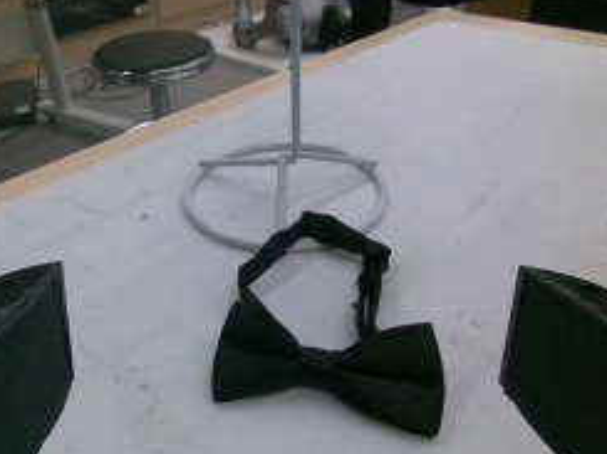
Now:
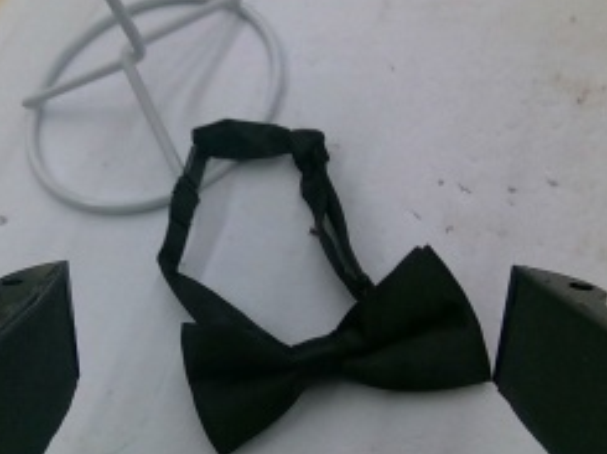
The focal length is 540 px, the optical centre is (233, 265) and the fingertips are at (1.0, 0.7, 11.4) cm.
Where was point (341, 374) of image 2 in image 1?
[330, 378]
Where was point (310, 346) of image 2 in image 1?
[317, 351]
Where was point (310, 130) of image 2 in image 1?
[383, 245]
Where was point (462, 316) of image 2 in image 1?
[433, 382]
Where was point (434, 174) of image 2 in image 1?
[458, 308]
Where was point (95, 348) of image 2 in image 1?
[162, 307]
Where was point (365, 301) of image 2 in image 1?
[368, 340]
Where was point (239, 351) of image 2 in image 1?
[263, 332]
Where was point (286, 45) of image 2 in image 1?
[391, 202]
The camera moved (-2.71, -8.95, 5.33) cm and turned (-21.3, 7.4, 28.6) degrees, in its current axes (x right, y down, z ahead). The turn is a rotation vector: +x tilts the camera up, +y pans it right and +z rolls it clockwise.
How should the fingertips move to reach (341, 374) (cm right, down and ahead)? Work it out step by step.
Match in image 1: (330, 378)
Lens distortion: small
With the camera's turn undone = (330, 378) rotated by (21.3, -7.4, -28.6) degrees = (254, 140)
Disparity in y = 140 - 374 = -234 px
Pixels from centre = 140 - 265 = -125 px
Depth = (focal length × move down - pixels from centre × move ahead) / disparity = (540 × (-8.95) - (-125) × 5.33) / (-234) = (-4833 - (-666.25)) / (-234) = -4166.75 / (-234) = 17.8 cm
Right of the camera = (x - centre x) × depth / focal length = (341 - 233) × 17.8 / 540 = 3.6 cm
Down from the camera = (y - centre y) × depth / focal length = (374 - 265) × 17.8 / 540 = 3.6 cm
Offset = (right, down, depth) - fingertips = (3.6, 3.6, 17.8) - (1.0, 0.7, 11.4) = (2.6, 2.9, 6.4) cm
Would closing now pinch that exact spot? no
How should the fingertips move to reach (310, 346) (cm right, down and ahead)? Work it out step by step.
Match in image 1: (317, 351)
Lens distortion: small
With the camera's turn undone = (317, 351) rotated by (21.3, -7.4, -28.6) degrees = (231, 122)
Disparity in y = 122 - 346 = -224 px
Pixels from centre = 122 - 265 = -143 px
Depth = (focal length × move down - pixels from centre × move ahead) / disparity = (540 × (-8.95) - (-143) × 5.33) / (-224) = (-4833 - (-762.19)) / (-224) = -4070.81 / (-224) = 18.2 cm
Right of the camera = (x - centre x) × depth / focal length = (310 - 233) × 18.2 / 540 = 2.6 cm
Down from the camera = (y - centre y) × depth / focal length = (346 - 265) × 18.2 / 540 = 2.7 cm
Offset = (right, down, depth) - fingertips = (2.6, 2.7, 18.2) - (1.0, 0.7, 11.4) = (1.6, 2.0, 6.8) cm
Would closing now pinch that exact spot? no
